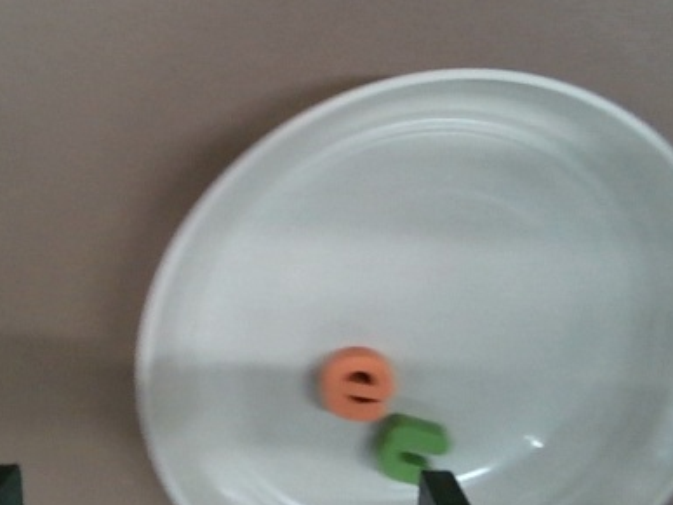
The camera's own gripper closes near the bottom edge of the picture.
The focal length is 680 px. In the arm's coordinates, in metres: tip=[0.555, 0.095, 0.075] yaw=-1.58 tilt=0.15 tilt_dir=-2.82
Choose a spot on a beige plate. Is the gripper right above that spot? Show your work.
Beige plate: pixel (493, 222)
Spot straight below the gripper: (226, 360)
Gap right in the image: about 0.091 m
Gap up in the image: about 0.046 m
Image right, in the arm's axes = (cos(yaw), sin(yaw)) = (cos(-1.58), sin(-1.58)) = (-0.009, -1.000)
Image up, in the arm's axes = (-sin(yaw), cos(yaw)) = (1.000, -0.009)
Move = gap right * image right + gap up * image up = 0.091 * (-0.009, -1.000) + 0.046 * (1.000, -0.009) = (0.045, -0.091) m
Goal = tip + move = (0.555, 0.095) + (0.045, -0.091) = (0.600, 0.004) m
Distance to move = sqrt(0.045^2 + (-0.091)^2) = 0.102 m
Lined up (within 0.02 m)? 0.102 >= 0.02, so no
